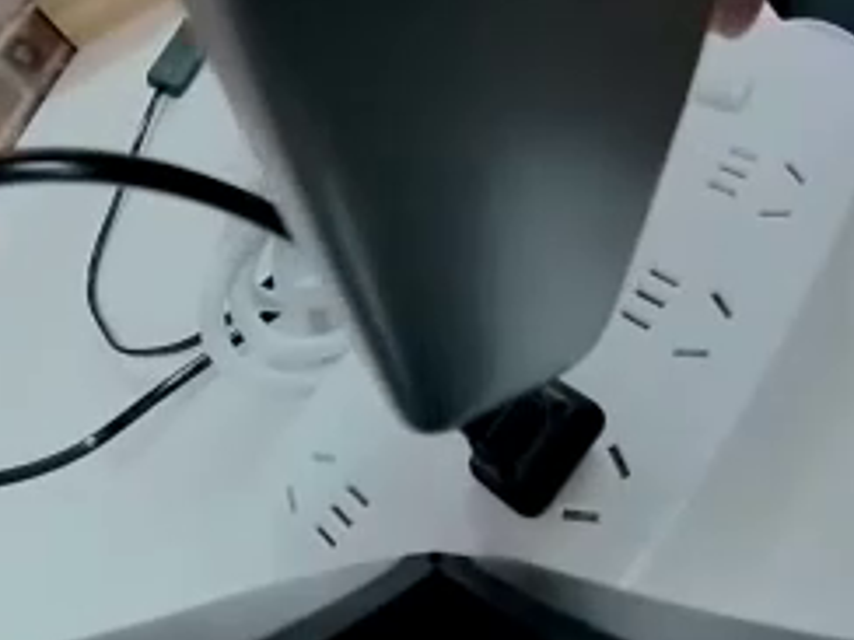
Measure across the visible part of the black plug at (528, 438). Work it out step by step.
Real size ≈ 2.6 cm
Edges: (490, 489), (568, 386)
Apparent size = sqrt((568 - 490)^2 + (489 - 386)^2) = 129 px
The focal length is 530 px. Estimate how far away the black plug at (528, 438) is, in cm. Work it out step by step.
Distance from the camera = focal length * real size / apparent size = 530 * 2.6 / 129 = 10.7 cm
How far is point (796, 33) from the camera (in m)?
0.14
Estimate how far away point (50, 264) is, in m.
0.29
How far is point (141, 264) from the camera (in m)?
0.25
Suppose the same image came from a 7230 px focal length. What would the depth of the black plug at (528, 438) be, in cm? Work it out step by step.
Distance from the camera = focal length * real size / apparent size = 7230 * 2.6 / 129 = 145.7 cm
